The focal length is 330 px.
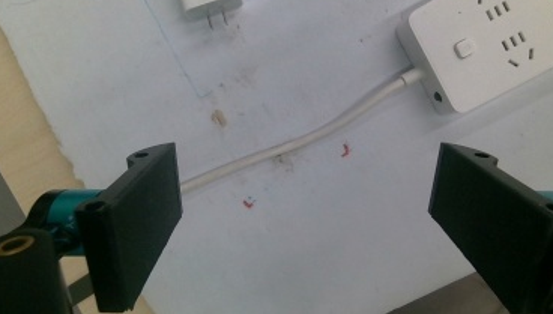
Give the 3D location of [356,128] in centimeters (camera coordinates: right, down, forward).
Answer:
(6.8, -2.4, 27.8)

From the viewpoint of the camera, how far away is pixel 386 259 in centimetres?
28.3

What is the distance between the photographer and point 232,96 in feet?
0.928

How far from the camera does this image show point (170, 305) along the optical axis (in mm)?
299

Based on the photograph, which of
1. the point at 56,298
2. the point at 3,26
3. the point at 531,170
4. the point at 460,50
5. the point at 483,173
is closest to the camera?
the point at 56,298

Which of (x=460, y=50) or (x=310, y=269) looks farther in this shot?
(x=310, y=269)

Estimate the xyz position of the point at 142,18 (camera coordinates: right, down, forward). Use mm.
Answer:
(-117, -121, 283)

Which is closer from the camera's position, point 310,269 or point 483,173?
point 483,173

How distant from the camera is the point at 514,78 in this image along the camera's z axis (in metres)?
0.239

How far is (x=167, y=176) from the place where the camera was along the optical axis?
9.9 centimetres

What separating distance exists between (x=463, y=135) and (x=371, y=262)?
0.435 ft

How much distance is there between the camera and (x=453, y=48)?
240 mm

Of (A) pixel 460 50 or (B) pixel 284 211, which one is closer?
(A) pixel 460 50

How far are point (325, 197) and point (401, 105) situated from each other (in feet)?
0.331

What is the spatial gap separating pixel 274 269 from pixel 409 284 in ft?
0.390

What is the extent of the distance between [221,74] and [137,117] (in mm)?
85

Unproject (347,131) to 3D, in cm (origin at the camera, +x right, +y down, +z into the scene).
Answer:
(6.1, -2.2, 27.8)

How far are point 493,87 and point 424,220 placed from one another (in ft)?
0.385

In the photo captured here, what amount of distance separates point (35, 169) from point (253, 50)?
22.9cm

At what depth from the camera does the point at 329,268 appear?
0.941ft

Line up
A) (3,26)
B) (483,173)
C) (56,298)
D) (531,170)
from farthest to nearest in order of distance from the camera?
(3,26) → (531,170) → (483,173) → (56,298)

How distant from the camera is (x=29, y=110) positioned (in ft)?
0.973

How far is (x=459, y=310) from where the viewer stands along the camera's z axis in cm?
41.0
